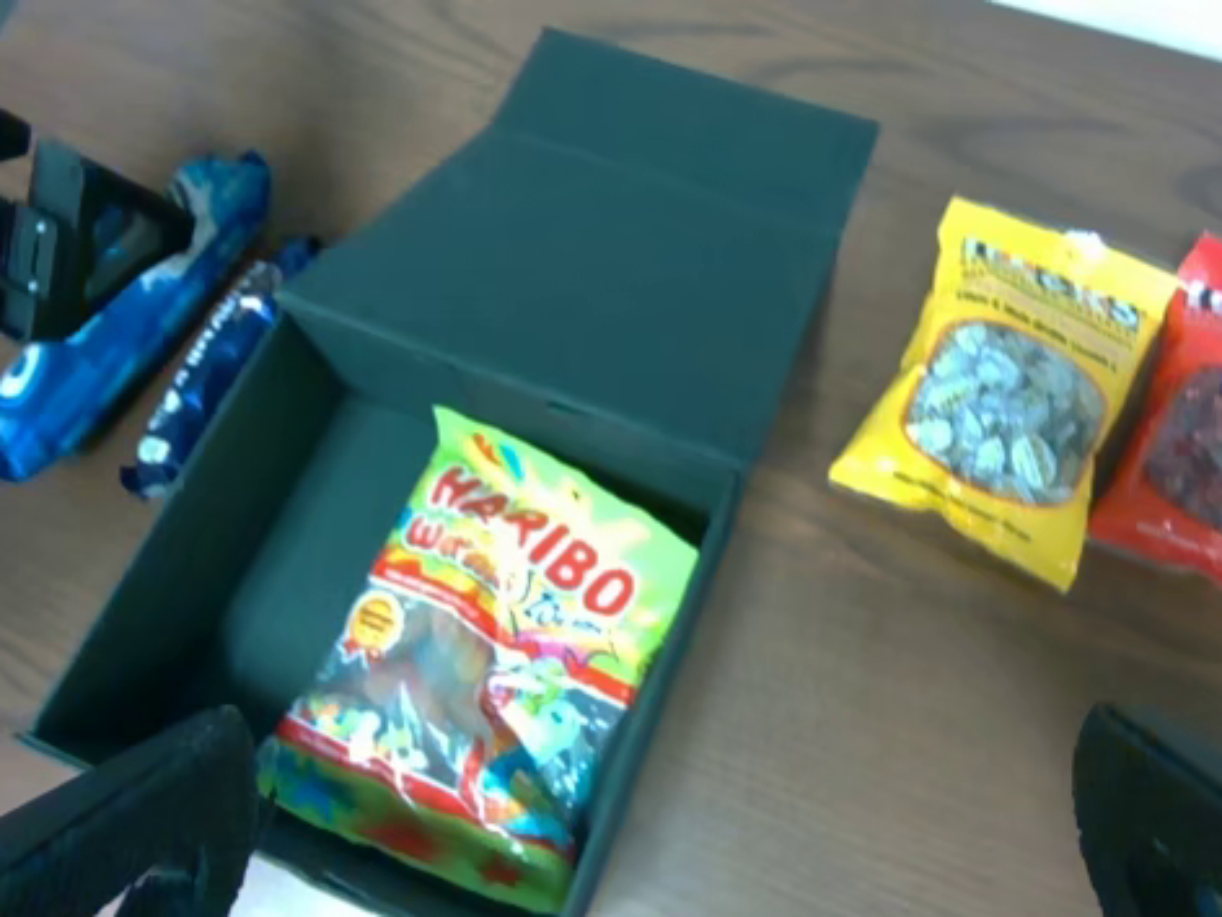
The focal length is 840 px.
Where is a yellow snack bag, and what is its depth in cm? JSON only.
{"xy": [985, 428], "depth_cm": 36.6}
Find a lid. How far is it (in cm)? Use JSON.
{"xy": [599, 260], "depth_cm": 38.6}
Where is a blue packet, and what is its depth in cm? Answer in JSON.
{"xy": [66, 384], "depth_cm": 37.5}
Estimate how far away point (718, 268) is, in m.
0.397
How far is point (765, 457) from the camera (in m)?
0.394
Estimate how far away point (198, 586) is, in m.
0.347
